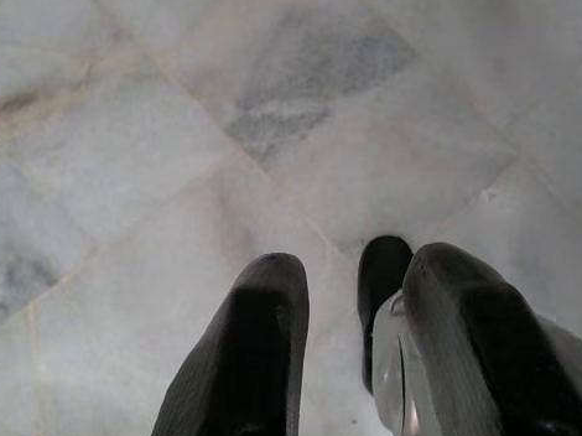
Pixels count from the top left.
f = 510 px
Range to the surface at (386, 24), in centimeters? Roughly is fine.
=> 66 centimeters
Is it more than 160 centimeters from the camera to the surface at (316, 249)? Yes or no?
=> No
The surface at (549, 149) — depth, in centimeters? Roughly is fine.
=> 62 centimeters
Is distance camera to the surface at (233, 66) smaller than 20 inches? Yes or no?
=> No
